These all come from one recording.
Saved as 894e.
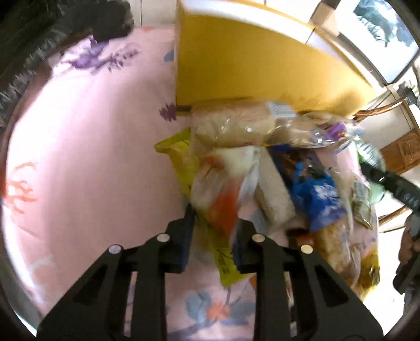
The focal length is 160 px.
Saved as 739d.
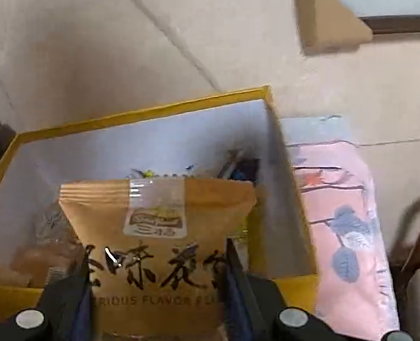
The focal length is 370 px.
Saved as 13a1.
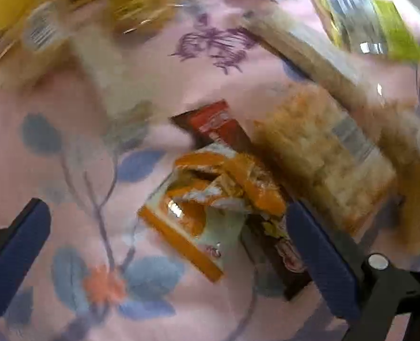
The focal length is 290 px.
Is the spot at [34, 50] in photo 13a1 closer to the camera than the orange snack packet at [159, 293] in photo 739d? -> Nope.
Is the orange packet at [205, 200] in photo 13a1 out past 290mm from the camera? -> Nope.
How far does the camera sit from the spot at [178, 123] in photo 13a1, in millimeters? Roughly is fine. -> 172mm.
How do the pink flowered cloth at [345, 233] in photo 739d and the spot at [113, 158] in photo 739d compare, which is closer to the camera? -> The pink flowered cloth at [345, 233] in photo 739d.
